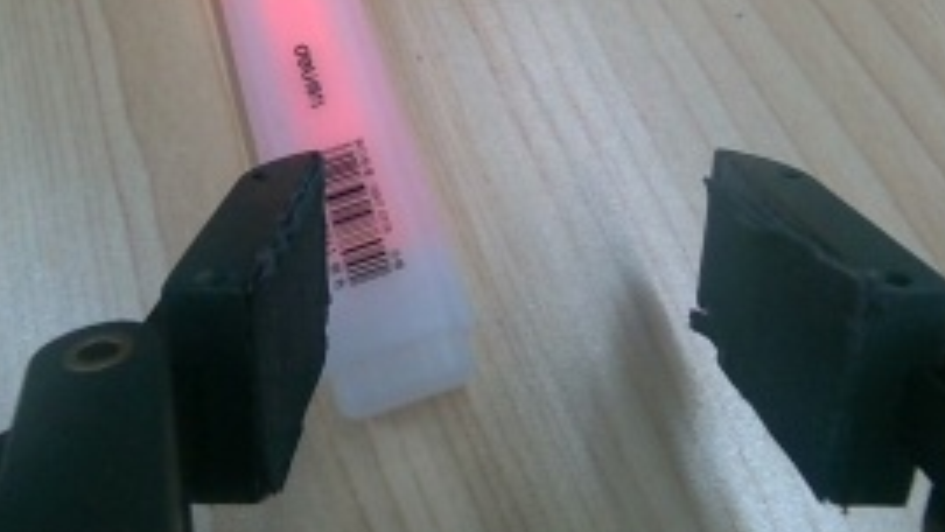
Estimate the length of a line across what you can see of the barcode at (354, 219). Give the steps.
True size ~ 2.3 cm
Opposite edges: (341, 144), (366, 281)
Apparent size = sqrt((366 - 341)**2 + (281 - 144)**2) = 139 px
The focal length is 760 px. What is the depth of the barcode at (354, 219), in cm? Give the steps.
Distance from the camera = focal length * true size / apparent size = 760 * 2.3 / 139 = 12.6 cm
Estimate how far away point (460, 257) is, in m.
0.129
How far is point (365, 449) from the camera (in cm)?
11.7
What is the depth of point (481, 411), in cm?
11.9
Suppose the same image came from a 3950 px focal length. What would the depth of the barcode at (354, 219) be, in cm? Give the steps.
Distance from the camera = focal length * true size / apparent size = 3950 * 2.3 / 139 = 65.4 cm
